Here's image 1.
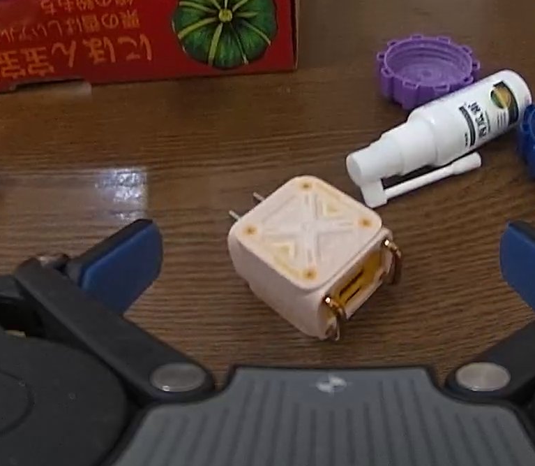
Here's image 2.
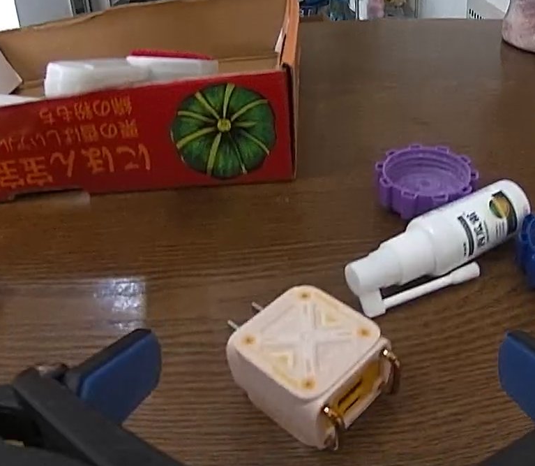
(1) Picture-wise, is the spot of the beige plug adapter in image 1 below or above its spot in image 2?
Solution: above
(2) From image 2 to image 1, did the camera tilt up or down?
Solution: down
